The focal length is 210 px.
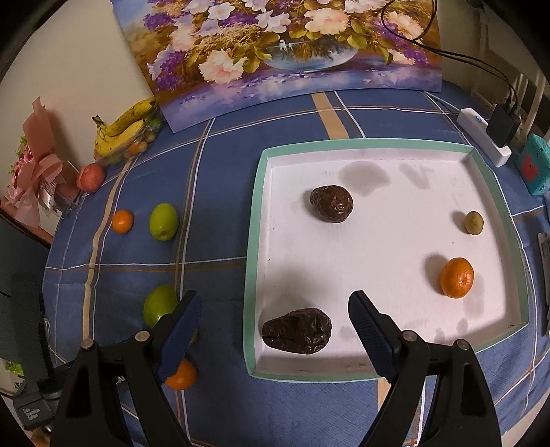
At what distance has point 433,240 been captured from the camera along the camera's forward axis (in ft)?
0.549

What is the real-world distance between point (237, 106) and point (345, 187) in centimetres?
27.1

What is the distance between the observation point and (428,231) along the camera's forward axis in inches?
6.79

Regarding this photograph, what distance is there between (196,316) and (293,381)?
9.0cm

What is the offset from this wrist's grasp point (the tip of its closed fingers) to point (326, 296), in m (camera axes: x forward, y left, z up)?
(0.047, -0.045, -0.016)

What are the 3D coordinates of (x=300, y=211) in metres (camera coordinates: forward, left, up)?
(0.217, -0.028, 0.026)

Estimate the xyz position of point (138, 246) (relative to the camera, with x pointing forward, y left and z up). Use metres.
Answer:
(0.260, 0.195, -0.014)

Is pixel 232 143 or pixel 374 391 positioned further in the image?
pixel 232 143

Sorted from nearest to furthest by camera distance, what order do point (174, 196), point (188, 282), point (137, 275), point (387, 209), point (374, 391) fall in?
1. point (374, 391)
2. point (387, 209)
3. point (188, 282)
4. point (137, 275)
5. point (174, 196)

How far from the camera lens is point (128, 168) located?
14.71 inches

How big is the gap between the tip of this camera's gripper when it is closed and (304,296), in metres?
0.060

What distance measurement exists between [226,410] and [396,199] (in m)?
0.277

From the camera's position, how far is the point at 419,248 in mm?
169

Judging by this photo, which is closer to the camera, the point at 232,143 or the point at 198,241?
the point at 198,241

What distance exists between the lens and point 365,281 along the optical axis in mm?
172

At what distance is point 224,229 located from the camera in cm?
23.4

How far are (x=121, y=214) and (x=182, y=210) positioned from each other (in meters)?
0.115

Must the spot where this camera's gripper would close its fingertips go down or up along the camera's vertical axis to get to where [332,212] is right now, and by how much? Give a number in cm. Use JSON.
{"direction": "up", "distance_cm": 5.8}

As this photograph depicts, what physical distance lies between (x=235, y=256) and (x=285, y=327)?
97 millimetres

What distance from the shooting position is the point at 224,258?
0.721 feet

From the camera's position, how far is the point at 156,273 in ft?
0.767

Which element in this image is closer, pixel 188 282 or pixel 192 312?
pixel 192 312

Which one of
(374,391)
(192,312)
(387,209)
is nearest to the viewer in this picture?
(192,312)

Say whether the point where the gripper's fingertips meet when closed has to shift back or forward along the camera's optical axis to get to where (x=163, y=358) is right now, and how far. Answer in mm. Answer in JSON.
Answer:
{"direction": "back", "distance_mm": 68}

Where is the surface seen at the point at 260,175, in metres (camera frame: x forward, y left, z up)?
(0.220, 0.015, 0.065)

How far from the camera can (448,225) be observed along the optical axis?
16.8 centimetres

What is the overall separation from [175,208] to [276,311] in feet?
0.639
